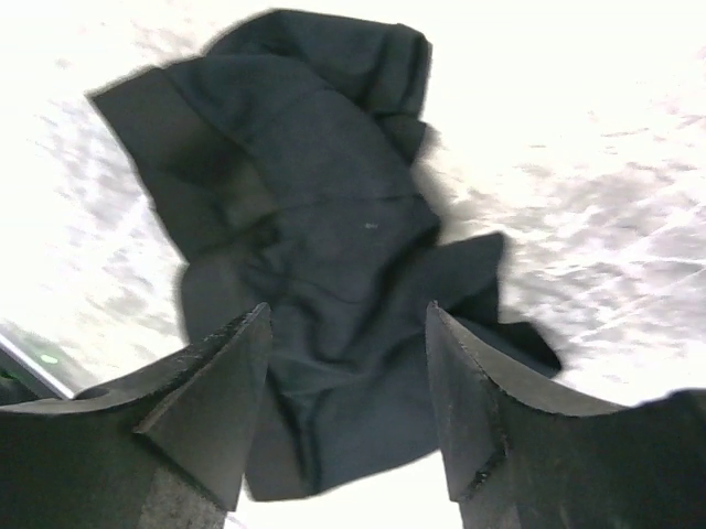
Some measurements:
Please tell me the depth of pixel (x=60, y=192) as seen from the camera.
30.7 cm

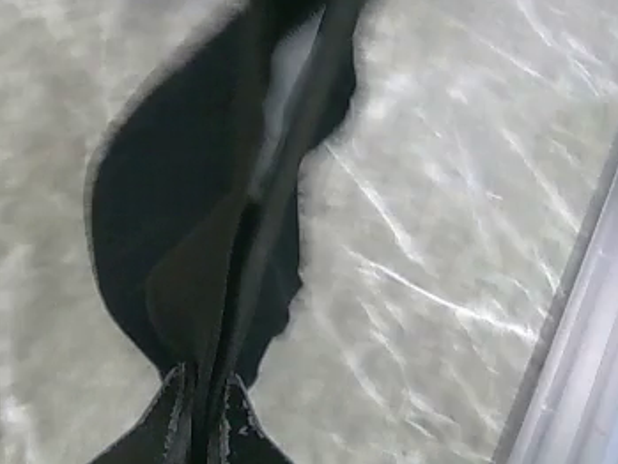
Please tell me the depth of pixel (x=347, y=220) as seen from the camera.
45.0 cm

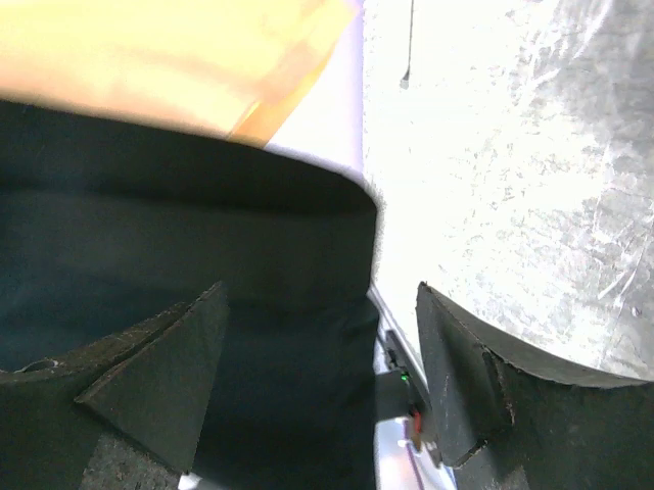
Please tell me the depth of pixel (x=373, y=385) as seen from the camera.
21.0 cm

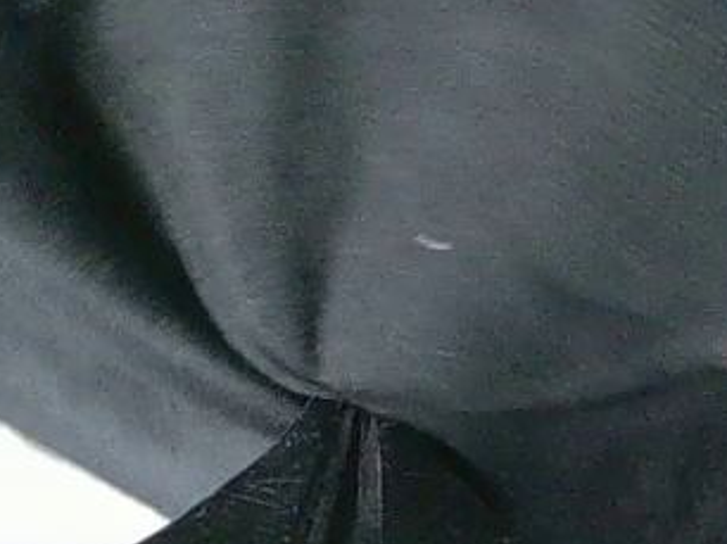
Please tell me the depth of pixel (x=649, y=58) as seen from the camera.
10.1 cm

